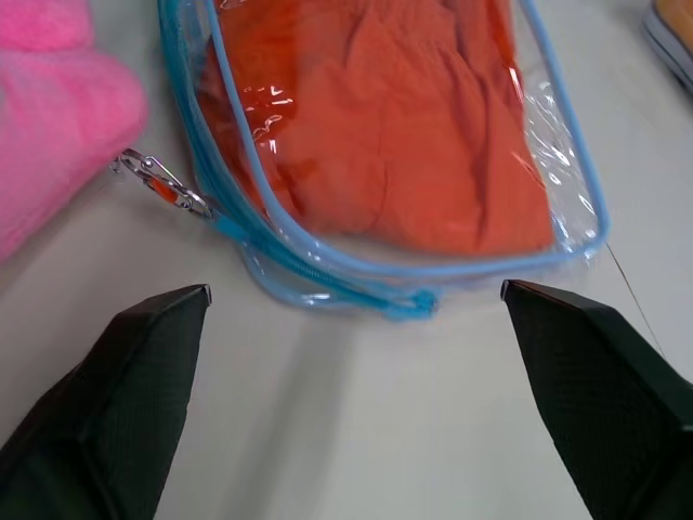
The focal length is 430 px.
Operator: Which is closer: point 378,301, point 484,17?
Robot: It's point 378,301.
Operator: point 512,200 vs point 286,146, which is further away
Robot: My answer is point 512,200.
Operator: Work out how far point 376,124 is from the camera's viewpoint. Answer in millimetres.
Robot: Approximately 182 millimeters.
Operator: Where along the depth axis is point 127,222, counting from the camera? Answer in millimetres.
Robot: Roughly 157 millimeters from the viewpoint.
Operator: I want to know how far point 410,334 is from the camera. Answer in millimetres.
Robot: I'd estimate 175 millimeters.
